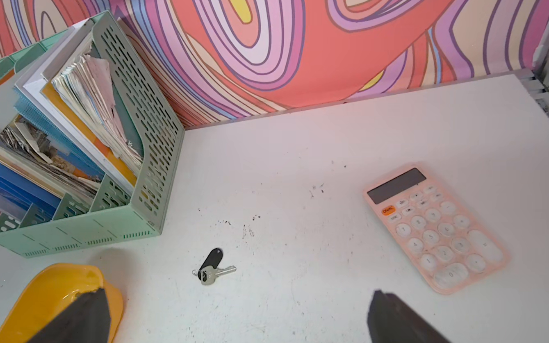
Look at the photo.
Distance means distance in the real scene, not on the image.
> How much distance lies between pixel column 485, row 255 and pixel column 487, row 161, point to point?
13.4 centimeters.
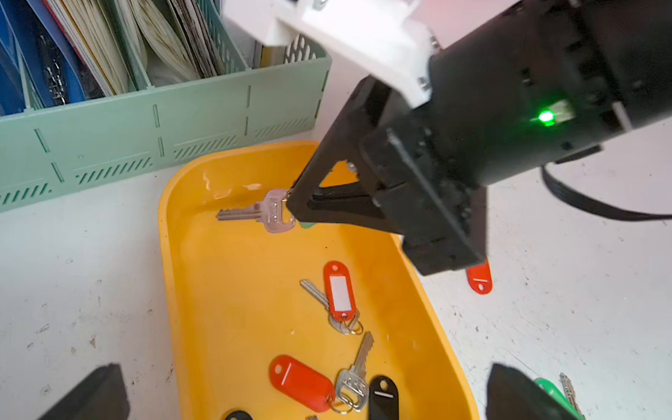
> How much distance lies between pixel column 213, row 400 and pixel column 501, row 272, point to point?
27.6 centimeters.
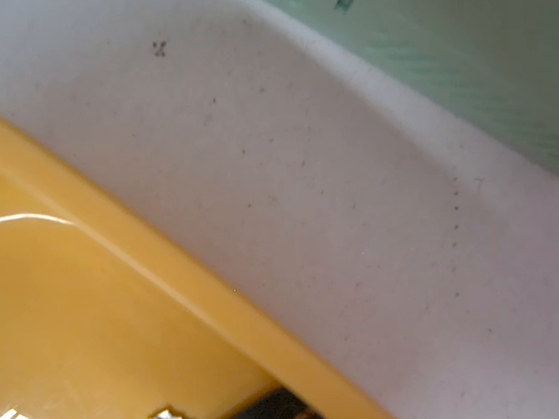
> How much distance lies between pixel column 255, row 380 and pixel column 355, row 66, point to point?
8.8 centimeters.
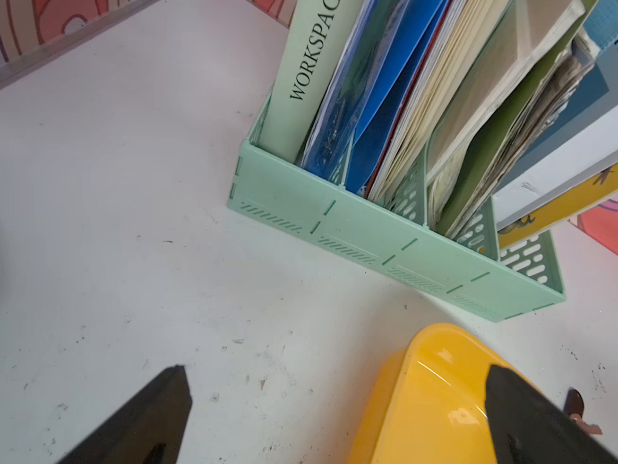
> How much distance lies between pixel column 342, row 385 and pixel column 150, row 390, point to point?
21.8 centimeters.
